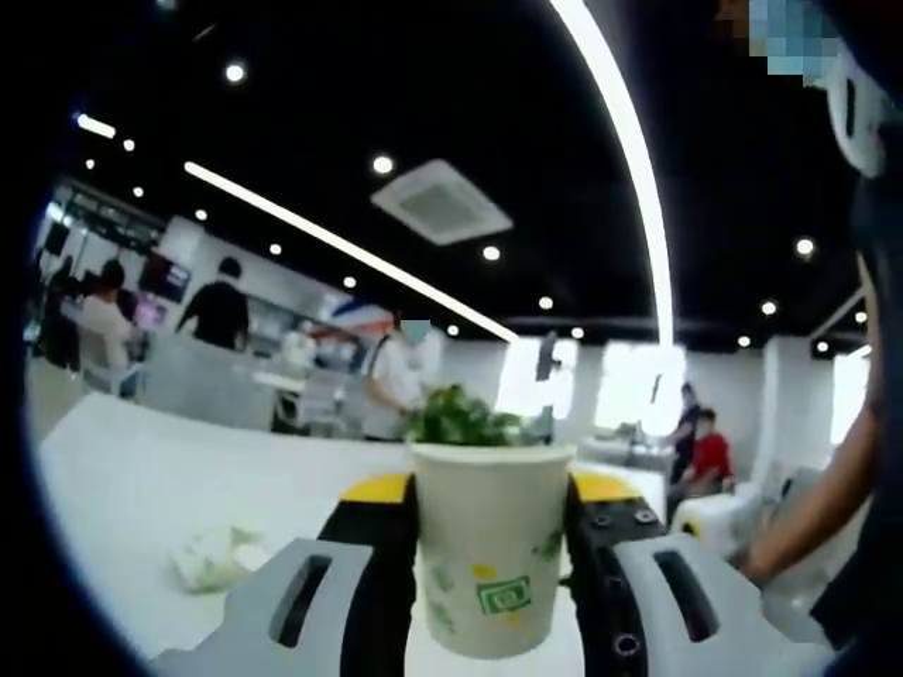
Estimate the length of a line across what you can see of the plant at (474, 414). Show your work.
Physical size ≈ 26.9 cm
Opposite edges: (418, 412), (518, 417)
Size in pixels = √((518 − 418)² + (417 − 412)²) = 100 px
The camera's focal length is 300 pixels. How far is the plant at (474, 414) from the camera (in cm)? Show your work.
Distance from the camera = focal length × physical size / size in pixels = 300 × 26.9 / 100 = 80.7 cm
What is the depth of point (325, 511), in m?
0.489
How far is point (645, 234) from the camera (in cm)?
242.9
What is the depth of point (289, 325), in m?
4.331
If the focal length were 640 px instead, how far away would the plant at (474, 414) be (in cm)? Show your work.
Distance from the camera = focal length × physical size / size in pixels = 640 × 26.9 / 100 = 172.2 cm
